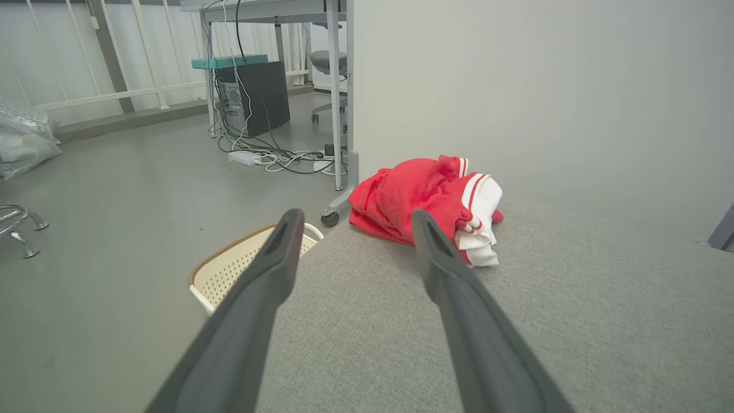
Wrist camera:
**Depth of the garment at (425, 201) from the viewer? Measure in centimetres. Just the number.**
32.1

**Does the camera see the surface at (206, 273) at a greater distance than the surface at (139, 167)? Yes or no?**
no

**What's the length of the vector from the surface at (206, 273) to the garment at (425, 201)? Measure in centimetres. Just the number.**
58.5

**How far does the surface at (86, 151) lie from the point of view of this shot? Measure in centimetres. Just the number.**
174.0

